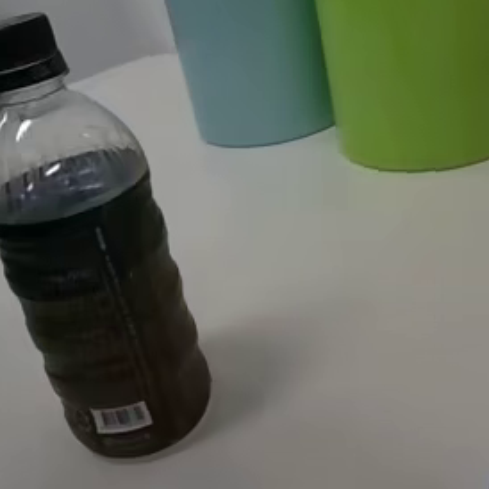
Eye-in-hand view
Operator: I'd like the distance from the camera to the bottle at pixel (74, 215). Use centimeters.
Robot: 24.9 cm
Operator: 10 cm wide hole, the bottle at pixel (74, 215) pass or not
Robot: yes
